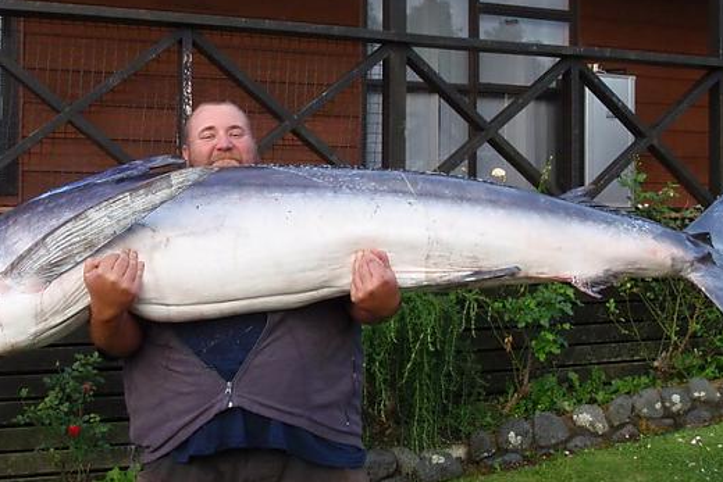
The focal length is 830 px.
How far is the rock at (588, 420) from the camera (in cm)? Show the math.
Endpoints: (571, 420), (607, 420)
Real size ≈ 21.0 cm
Size in the image = 607 − 571 = 36 px
Depth = focal length × real size ÷ size in the image = 830 × 21.0 ÷ 36 = 484.2 cm
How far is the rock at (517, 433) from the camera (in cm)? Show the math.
Endpoints: (497, 435), (532, 435)
Real size ≈ 20.3 cm
Size in the image = 532 − 497 = 35 px
Depth = focal length × real size ÷ size in the image = 830 × 20.3 ÷ 35 = 481.4 cm
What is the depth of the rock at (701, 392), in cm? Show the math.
Endpoints: (689, 394), (720, 394)
Real size ≈ 19.6 cm
Size in the image = 720 − 689 = 31 px
Depth = focal length × real size ÷ size in the image = 830 × 19.6 ÷ 31 = 524.8 cm
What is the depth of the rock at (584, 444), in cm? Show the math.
Endpoints: (565, 447), (603, 438)
Real size ≈ 22.3 cm
Size in the image = √((603 − 565)² + (447 − 438)²) = 39 px
Depth = focal length × real size ÷ size in the image = 830 × 22.3 ÷ 39 = 474.6 cm
